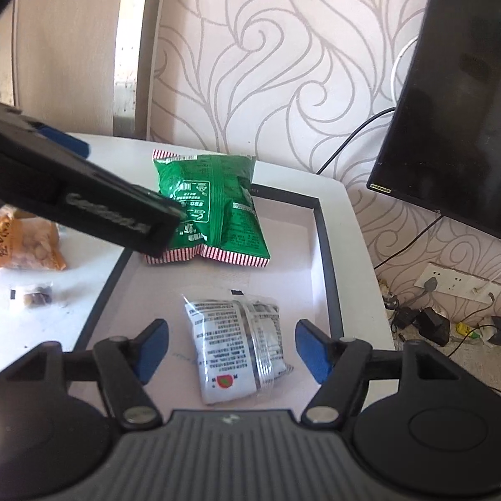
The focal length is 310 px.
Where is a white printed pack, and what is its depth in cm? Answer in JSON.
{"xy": [237, 338], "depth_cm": 19.7}
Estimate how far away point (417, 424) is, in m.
0.046
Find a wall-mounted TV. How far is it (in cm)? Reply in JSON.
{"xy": [472, 148], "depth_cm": 42.0}
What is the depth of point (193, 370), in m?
0.209
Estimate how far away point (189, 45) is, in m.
0.483
